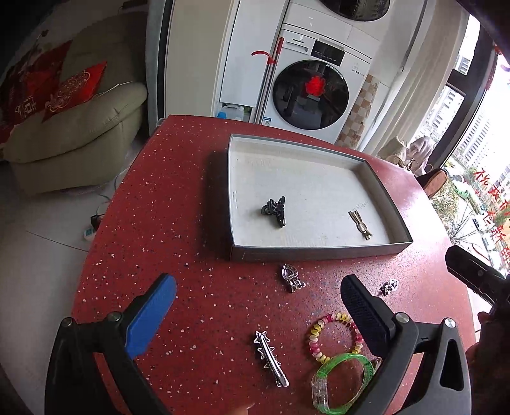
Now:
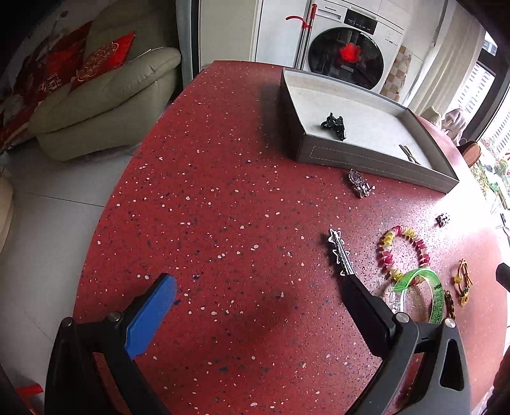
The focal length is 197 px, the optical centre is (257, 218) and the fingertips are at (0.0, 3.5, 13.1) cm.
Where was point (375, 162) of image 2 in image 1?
[311, 254]
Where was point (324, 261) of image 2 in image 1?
[251, 357]
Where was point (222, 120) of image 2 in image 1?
[165, 209]
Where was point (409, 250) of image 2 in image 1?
[341, 332]
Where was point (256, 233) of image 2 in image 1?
[193, 336]
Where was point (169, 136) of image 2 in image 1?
[119, 227]
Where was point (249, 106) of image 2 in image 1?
[192, 188]
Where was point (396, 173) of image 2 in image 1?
[336, 256]
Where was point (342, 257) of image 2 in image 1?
[266, 355]
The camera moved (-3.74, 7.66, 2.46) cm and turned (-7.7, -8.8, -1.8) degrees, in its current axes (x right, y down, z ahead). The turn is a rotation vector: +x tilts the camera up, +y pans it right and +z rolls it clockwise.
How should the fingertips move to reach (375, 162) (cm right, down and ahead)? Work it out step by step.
Same point in image 1: (311, 254)
Lens distortion: too large to triangulate
Depth by eye ~ 18.3 cm
Right of the camera ~ 13.0 cm
Down from the camera ~ -6.2 cm
Offset = (right, down, depth) - fingertips = (13.0, -6.2, 18.3) - (0.0, 3.5, 13.1) = (13.0, -9.7, 5.2) cm
Between the fingers? no
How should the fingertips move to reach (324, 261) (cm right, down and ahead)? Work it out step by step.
Same point in image 1: (251, 357)
Lens distortion: too large to triangulate
Depth by eye ~ 14.6 cm
Right of the camera ~ 5.3 cm
Down from the camera ~ 3.4 cm
Offset = (right, down, depth) - fingertips = (5.3, 3.4, 14.6) - (0.0, 3.5, 13.1) = (5.3, -0.1, 1.5) cm
Between the fingers? no
